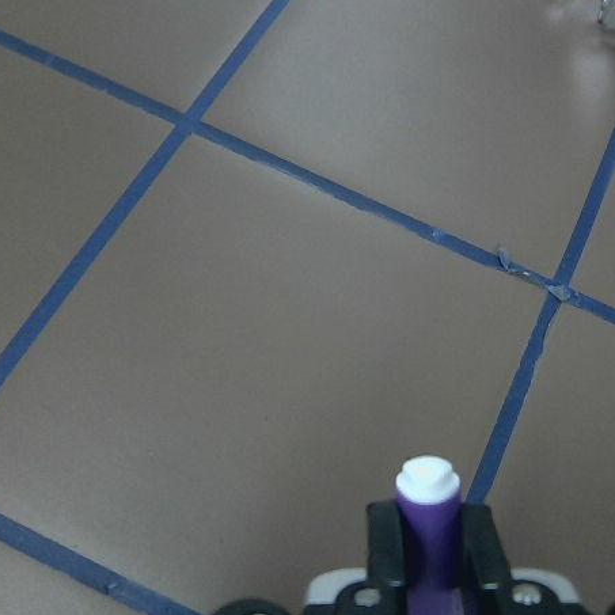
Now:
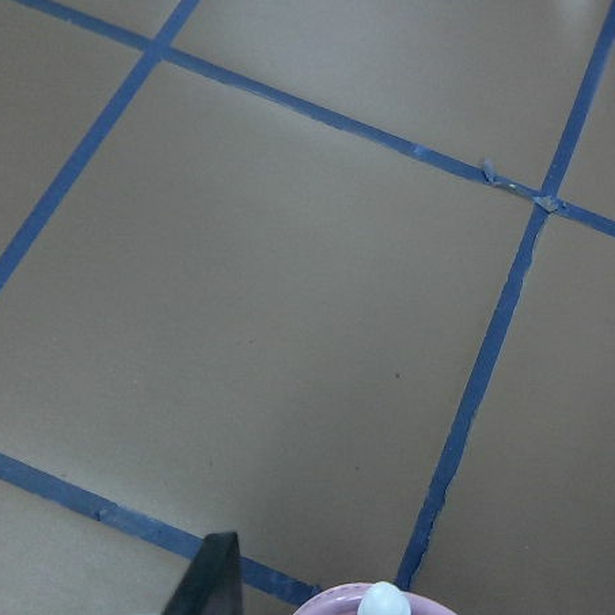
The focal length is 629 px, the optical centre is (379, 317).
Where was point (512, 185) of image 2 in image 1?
[526, 273]
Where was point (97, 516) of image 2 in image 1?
[105, 590]
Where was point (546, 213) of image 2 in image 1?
[558, 302]
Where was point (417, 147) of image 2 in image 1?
[436, 231]
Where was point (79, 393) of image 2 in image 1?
[94, 463]
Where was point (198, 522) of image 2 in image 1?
[206, 600]
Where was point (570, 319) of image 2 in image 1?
[579, 409]
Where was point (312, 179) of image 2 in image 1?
[333, 258]
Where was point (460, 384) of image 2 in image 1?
[469, 471]
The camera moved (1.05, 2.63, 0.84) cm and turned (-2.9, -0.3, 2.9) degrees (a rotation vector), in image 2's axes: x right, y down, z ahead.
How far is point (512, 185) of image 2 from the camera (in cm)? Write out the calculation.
Match in image 1: (526, 273)
Lens distortion: small
Without the rotation = (526, 273) rotated by (2.9, 0.3, -2.9) degrees = (527, 233)
Disparity in y = 233 - 185 = 48 px
Pixels from centre = 233 - 317 = -84 px
Depth = (focal length · move down - pixels from centre · move ahead) / disparity = (629 · 2.63 - (-84) · 0.84) / 48 = (1654.27 - (-70.56)) / 48 = 1724.83 / 48 = 35.9 cm
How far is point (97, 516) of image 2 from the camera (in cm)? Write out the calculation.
Match in image 1: (105, 590)
Lens distortion: small
Without the rotation = (105, 590) rotated by (2.9, 0.3, -2.9) degrees = (128, 565)
Disparity in y = 565 - 516 = 49 px
Pixels from centre = 565 - 317 = 248 px
Depth = (focal length · move down - pixels from centre · move ahead) / disparity = (629 · 2.63 - 248 · 0.84) / 49 = (1654.27 - 208.32) / 49 = 1445.95 / 49 = 29.5 cm
